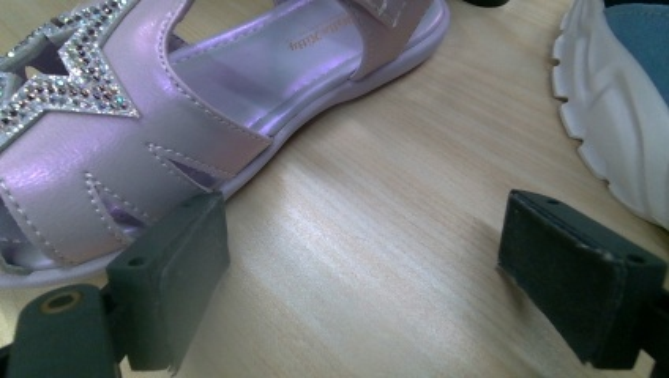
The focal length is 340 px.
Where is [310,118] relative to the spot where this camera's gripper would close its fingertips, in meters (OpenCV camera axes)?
(-0.017, -0.031, 0.010)

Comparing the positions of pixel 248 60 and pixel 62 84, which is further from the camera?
pixel 248 60

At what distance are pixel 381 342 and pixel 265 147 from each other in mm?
67

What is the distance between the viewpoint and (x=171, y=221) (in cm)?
7.2

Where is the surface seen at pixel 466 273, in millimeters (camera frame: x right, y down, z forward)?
(39, 25, 100)

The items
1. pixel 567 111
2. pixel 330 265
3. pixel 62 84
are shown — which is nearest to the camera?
pixel 62 84

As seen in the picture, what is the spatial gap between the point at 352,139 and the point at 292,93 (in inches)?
1.03

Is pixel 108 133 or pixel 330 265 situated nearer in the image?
pixel 108 133

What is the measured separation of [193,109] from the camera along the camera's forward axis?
85 mm

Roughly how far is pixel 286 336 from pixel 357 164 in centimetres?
5.9

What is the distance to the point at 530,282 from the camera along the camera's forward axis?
0.077 meters

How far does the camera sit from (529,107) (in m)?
0.129

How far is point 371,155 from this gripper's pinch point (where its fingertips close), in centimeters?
2.0

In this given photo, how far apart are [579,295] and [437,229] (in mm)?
46

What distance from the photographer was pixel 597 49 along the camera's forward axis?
11.6 cm

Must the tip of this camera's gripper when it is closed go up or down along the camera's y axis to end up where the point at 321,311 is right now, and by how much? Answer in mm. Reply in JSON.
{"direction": "down", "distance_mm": 28}

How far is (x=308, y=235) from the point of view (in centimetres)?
10.7

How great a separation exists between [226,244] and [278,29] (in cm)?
7.8

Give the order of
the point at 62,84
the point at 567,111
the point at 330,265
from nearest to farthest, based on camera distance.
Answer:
the point at 62,84
the point at 330,265
the point at 567,111

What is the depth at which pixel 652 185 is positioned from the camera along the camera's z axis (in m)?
0.100

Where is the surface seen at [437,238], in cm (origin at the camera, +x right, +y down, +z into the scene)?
(3.2, 1.5, 10.5)

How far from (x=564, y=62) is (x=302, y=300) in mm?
132

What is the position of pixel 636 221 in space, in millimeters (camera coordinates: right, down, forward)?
(95, 10, 106)

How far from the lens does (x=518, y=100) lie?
0.131 metres

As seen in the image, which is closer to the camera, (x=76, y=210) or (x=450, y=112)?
(x=76, y=210)

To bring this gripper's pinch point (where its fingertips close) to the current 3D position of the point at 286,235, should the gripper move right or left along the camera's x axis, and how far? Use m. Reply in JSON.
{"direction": "left", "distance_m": 0.024}

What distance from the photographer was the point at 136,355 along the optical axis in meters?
0.060
